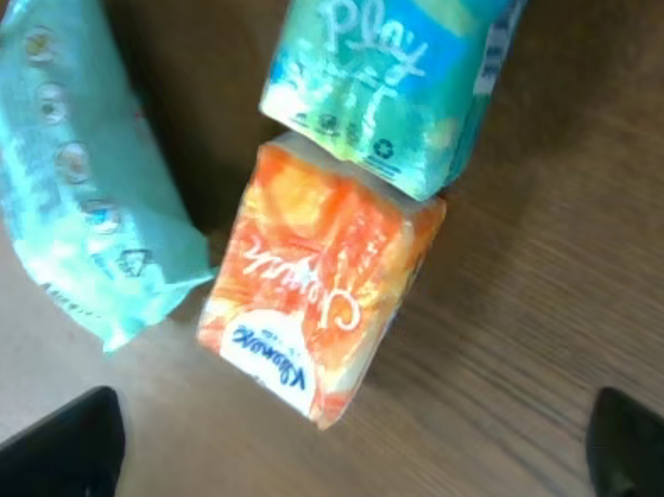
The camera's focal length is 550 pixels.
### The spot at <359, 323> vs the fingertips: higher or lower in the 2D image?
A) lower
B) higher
B

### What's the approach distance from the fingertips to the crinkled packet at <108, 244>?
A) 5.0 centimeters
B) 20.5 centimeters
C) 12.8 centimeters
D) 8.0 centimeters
D

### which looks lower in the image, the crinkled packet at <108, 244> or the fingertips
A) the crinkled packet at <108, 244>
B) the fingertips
B

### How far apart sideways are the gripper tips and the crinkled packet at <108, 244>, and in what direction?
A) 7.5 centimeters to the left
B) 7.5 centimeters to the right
A

